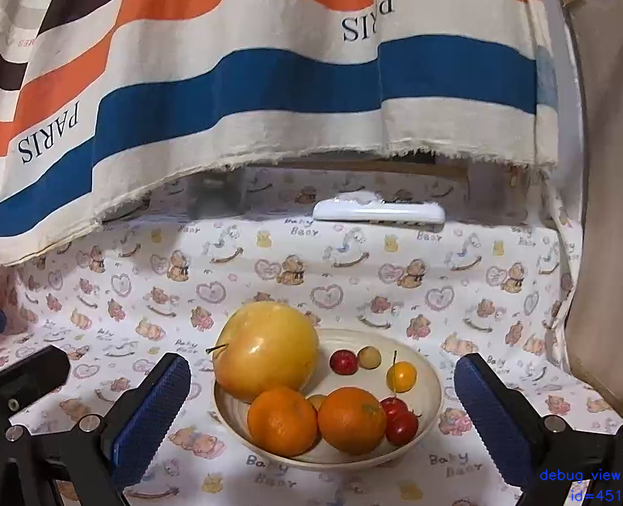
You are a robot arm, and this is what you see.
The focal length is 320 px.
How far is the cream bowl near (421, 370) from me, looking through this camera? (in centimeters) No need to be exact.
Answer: 27 cm
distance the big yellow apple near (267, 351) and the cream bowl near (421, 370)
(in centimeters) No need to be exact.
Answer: 15 cm
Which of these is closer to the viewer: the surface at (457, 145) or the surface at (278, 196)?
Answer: the surface at (457, 145)
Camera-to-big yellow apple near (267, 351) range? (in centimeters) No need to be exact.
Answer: 22 cm
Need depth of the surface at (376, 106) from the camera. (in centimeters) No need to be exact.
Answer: 33 cm
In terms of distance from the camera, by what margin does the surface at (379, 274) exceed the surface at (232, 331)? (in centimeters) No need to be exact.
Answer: 9 cm
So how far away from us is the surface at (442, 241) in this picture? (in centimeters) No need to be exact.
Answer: 32 cm
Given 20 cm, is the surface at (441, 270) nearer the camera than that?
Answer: no
